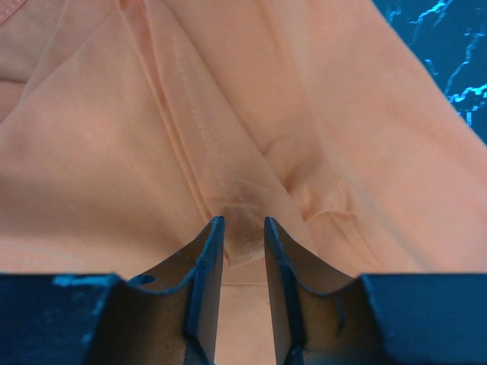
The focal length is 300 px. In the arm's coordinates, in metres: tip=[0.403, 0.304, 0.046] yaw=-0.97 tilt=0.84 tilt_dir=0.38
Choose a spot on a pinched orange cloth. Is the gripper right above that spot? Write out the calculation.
Pinched orange cloth: at (156, 117)
Where the gripper would land: (237, 220)
Error right in the picture ≈ -0.041 m
Error up in the picture ≈ 0.055 m
Picture right, in the arm's axes = (cos(yaw), sin(yaw)) = (cos(-0.97), sin(-0.97)) = (0.565, -0.825)
Picture up, in the arm's axes = (-sin(yaw), cos(yaw)) = (0.825, 0.565)
Move = error right × picture right + error up × picture up = -0.041 × (0.565, -0.825) + 0.055 × (0.825, 0.565) = (0.022, 0.065) m
Goal = tip + move = (0.403, 0.304) + (0.022, 0.065) = (0.425, 0.369) m
Length of the move = √(0.022² + 0.065²) = 0.069 m
Lined up (within 0.02 m)? 0.069 ≥ 0.02, so no
